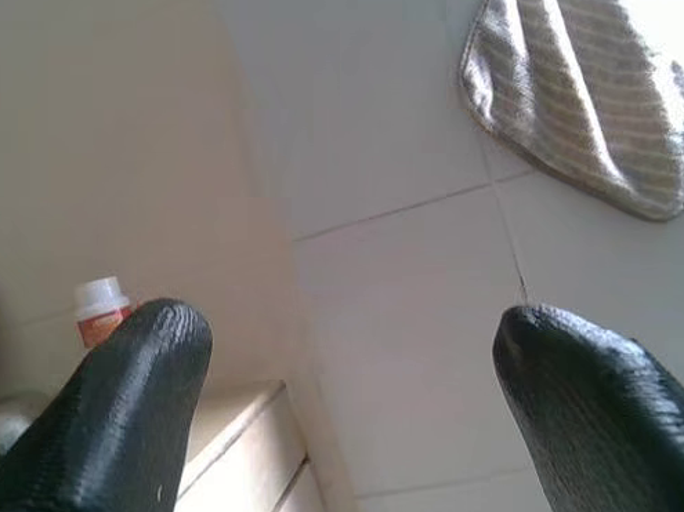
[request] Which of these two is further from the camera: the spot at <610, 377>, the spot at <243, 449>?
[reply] the spot at <243, 449>
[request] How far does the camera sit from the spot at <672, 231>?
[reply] about 17.4 inches
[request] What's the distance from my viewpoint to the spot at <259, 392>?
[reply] about 18.8 inches
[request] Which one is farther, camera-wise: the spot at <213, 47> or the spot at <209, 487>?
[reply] the spot at <213, 47>
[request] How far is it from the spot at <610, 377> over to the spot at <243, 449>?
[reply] about 14.5 inches
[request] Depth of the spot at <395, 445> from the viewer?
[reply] about 19.7 inches
